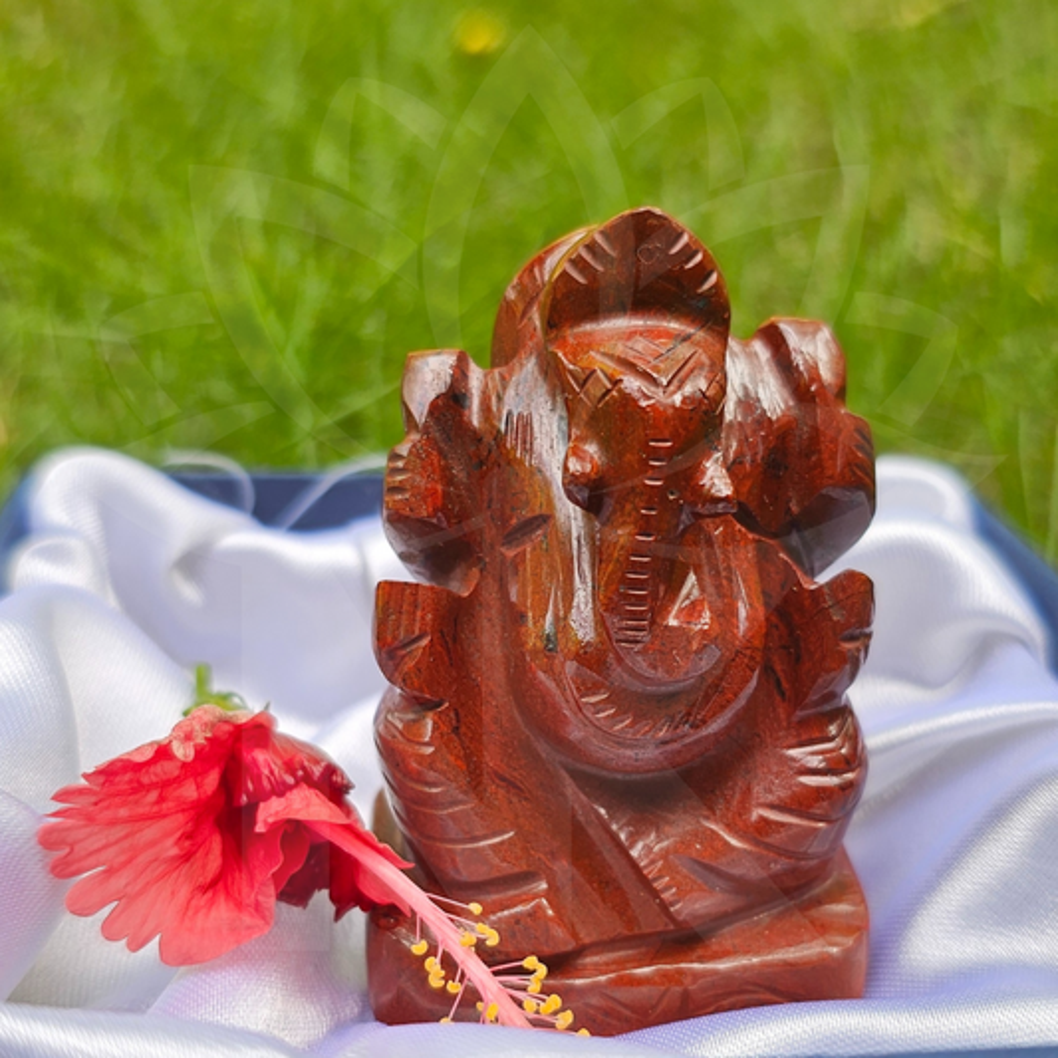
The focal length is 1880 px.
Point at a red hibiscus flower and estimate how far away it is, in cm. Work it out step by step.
Pixel: (257, 854)
Edge pixels: (66, 787), (570, 1013)
Apparent size = √((570 − 66)² + (1013 − 787)²) = 552 px
Physical size ≈ 8.7 cm
Depth = focal length × physical size ÷ apparent size = 1880 × 8.7 ÷ 552 = 29.6 cm
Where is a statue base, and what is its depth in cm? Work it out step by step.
Pixel: (661, 967)
Edge pixels: (372, 991), (864, 947)
Apparent size = √((864 − 372)² + (991 − 947)²) = 494 px
Physical size ≈ 8.2 cm
Depth = focal length × physical size ÷ apparent size = 1880 × 8.2 ÷ 494 = 31.2 cm
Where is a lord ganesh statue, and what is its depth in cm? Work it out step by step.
Pixel: (626, 644)
Edge pixels: (620, 215), (638, 1025)
Apparent size = √((638 − 620)² + (1025 − 215)²) = 810 px
Physical size ≈ 13.3 cm
Depth = focal length × physical size ÷ apparent size = 1880 × 13.3 ÷ 810 = 30.9 cm
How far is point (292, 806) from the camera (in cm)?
29.0
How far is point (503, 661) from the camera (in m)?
0.31
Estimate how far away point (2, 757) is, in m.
0.33
